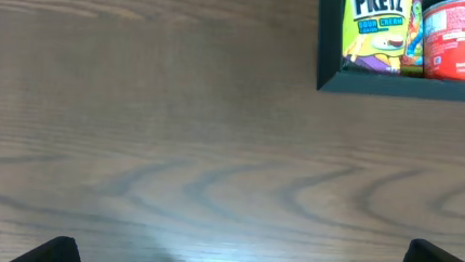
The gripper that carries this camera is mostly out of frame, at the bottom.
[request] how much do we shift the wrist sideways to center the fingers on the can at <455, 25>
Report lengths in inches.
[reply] right 9.8 in
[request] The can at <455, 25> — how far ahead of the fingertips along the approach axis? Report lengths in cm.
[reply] about 34.7 cm
